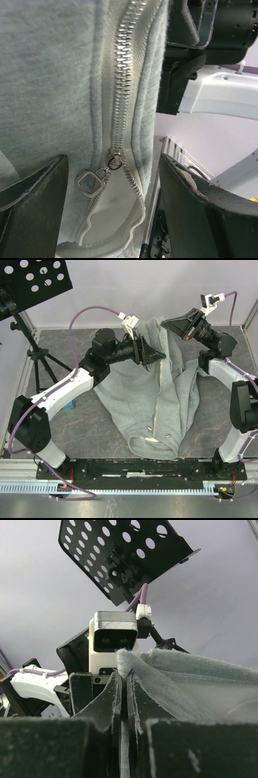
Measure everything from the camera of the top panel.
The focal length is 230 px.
- the slider @ (115, 158) camera range (metres): 0.14
- depth reading for point (142, 121) (metres): 0.12
- depth of the teeth @ (124, 70) (metres): 0.10
- true distance point (19, 158) to the teeth @ (124, 70) (metres): 0.08
- point (40, 70) observed depth (metres): 0.10
